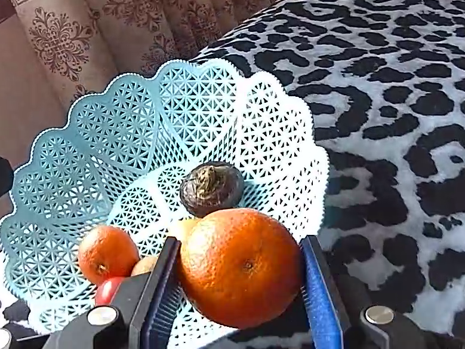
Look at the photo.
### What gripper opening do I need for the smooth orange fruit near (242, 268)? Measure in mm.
approx. 37 mm

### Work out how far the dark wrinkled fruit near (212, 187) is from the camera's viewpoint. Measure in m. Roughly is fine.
approx. 0.23 m

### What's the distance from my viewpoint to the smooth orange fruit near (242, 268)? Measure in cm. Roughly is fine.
approx. 10 cm

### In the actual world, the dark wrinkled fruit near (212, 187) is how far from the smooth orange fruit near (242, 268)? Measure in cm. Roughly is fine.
approx. 13 cm

